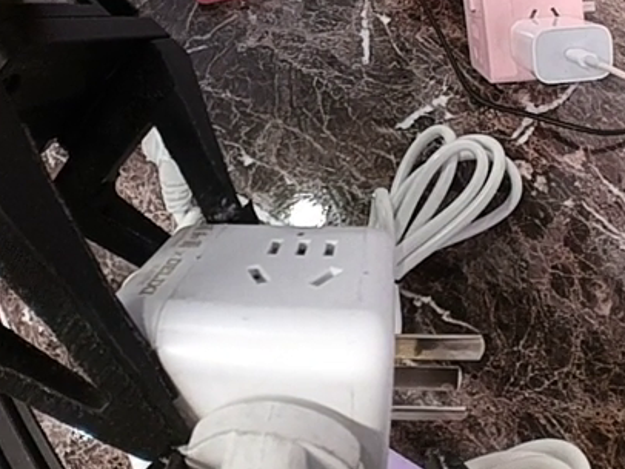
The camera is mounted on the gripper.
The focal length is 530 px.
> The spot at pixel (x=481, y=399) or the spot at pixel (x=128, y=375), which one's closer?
spot at pixel (x=128, y=375)
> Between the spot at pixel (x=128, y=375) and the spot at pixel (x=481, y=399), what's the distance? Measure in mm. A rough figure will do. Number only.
217
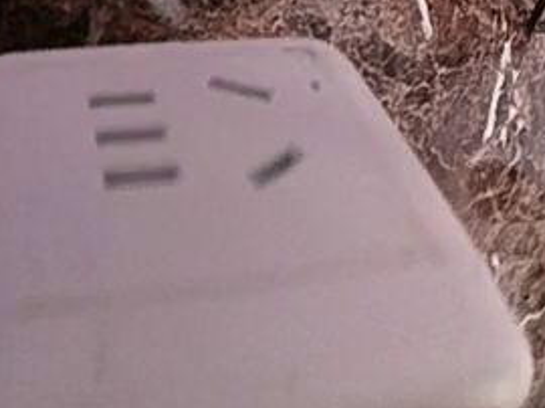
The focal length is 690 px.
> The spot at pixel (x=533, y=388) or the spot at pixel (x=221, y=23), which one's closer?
spot at pixel (x=221, y=23)
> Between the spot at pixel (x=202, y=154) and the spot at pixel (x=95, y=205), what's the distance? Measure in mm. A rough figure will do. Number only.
17
